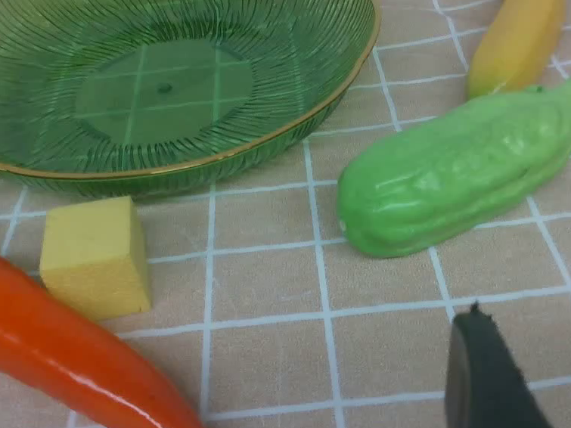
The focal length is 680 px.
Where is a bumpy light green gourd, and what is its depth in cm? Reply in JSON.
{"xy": [443, 175], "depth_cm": 26.5}
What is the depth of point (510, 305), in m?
0.267
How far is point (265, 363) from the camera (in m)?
0.259
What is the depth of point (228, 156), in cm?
29.8
